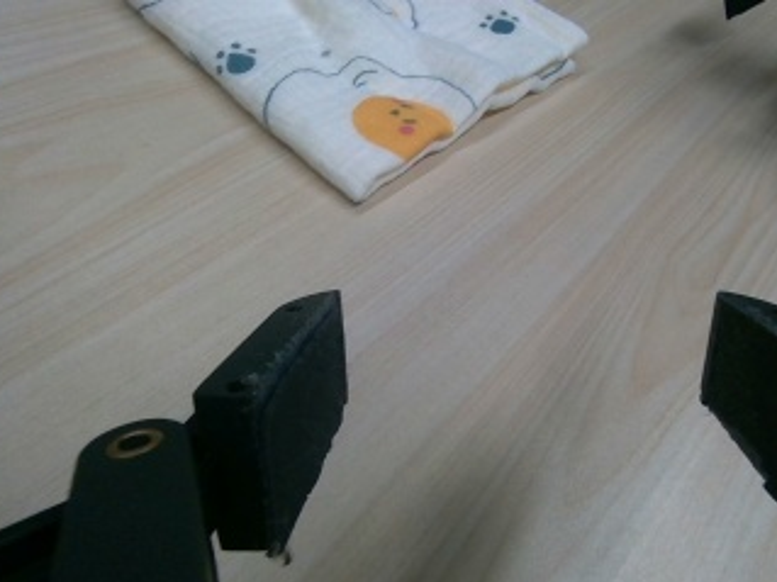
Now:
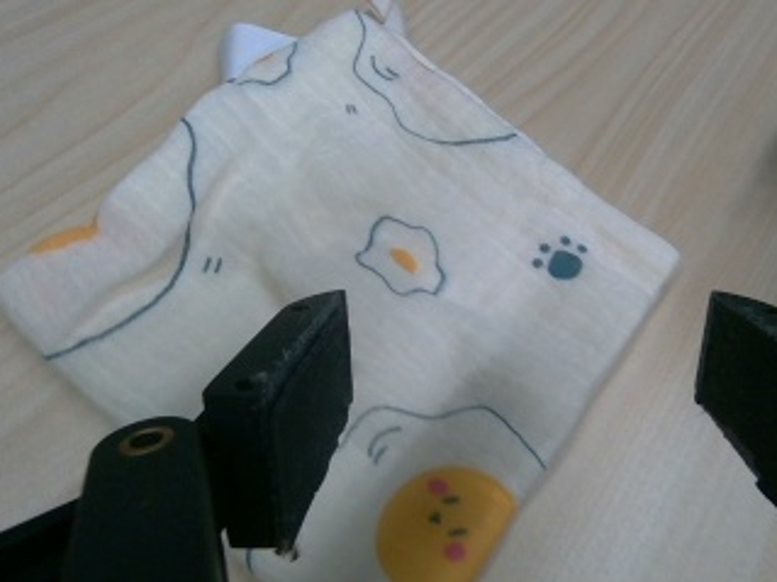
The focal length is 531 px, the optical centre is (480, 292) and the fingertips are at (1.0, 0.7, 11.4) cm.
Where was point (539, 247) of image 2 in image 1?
[485, 17]
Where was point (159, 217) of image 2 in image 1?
out of view
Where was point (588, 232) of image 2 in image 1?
[521, 12]
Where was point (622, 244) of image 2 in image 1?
[546, 22]
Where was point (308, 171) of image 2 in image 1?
out of view
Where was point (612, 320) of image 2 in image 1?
[532, 53]
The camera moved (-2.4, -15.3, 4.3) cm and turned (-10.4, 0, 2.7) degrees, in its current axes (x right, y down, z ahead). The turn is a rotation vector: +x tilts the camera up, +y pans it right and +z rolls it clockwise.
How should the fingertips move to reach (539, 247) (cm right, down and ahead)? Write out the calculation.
Same point in image 1: (485, 17)
Lens distortion: small
Without the rotation = (485, 17) rotated by (10.4, 0, -2.7) degrees = (469, -119)
Parallax in y = -119 - 247 = -366 px
Pixels from centre = -119 - 292 = -411 px
Depth = (focal length · move down - pixels from centre · move ahead) / parallax = (531 · (-15.3) - (-411) · 4.3) / (-366) = (-8124.3 - (-1767.3)) / (-366) = -6357 / (-366) = 17.4 cm
Right of the camera = (x - centre x) · depth / focal length = (539 - 480) · 17.4 / 531 = 1.9 cm
Down from the camera = (y - centre y) · depth / focal length = (247 - 292) · 17.4 / 531 = -1.5 cm
From the fingertips = (right, down, depth) - fingertips = (1.9, -1.5, 17.4) - (1.0, 0.7, 11.4) = (0.9, -2.2, 6.0) cm
Between the fingers? no
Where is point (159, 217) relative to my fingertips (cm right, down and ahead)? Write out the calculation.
Same point in image 1: out of view, so can't triangulate
Depth ≈ 14.0 cm
Right of the camera = (x - centre x) · depth / focal length = (159 - 480) · 14.0 / 531 = -8.5 cm
Down from the camera = (y - centre y) · depth / focal length = (217 - 292) · 14.0 / 531 = -2.0 cm
From the fingertips = (right, down, depth) - fingertips = (-8.5, -2.0, 14.0) - (1.0, 0.7, 11.4) = (-9.5, -2.7, 2.6) cm
Between the fingers? no
